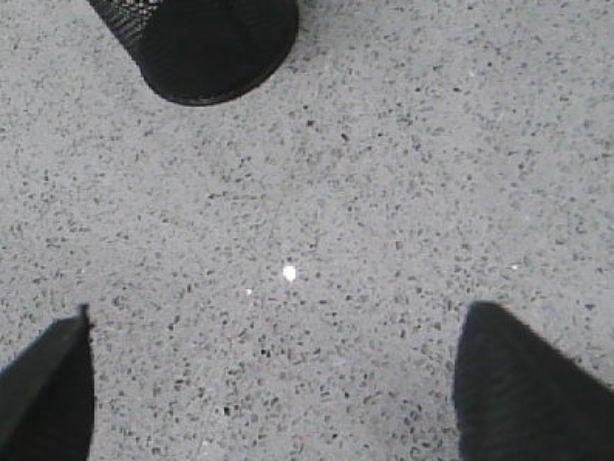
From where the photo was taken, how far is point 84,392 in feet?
0.345

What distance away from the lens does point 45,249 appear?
0.332 m

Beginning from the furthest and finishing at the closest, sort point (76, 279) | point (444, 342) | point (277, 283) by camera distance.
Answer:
point (76, 279), point (277, 283), point (444, 342)

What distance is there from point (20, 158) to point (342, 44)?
163 mm

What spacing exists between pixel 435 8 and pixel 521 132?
0.243 ft

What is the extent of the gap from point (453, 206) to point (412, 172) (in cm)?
2.2

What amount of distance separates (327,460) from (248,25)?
6.81 inches

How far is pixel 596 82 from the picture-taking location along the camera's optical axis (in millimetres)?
294

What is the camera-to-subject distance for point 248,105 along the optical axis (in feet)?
1.097

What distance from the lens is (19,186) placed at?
1.153 ft

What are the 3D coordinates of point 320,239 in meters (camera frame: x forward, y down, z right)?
(0.298, 0.003, 0.005)

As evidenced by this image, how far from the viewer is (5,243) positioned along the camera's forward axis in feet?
1.115

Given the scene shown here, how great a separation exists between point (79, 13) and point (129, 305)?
0.172 metres

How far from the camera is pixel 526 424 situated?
0.300 ft

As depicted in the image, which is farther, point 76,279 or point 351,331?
point 76,279

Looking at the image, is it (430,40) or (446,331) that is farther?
(430,40)

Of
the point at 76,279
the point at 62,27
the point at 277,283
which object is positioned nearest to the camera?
the point at 277,283

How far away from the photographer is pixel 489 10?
32.1cm

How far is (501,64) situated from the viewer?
1.012ft

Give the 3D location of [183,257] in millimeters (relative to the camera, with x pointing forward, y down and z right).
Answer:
(312, 11, -51)

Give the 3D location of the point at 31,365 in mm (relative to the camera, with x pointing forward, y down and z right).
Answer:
(96, 17, -35)

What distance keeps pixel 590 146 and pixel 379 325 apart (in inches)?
4.02
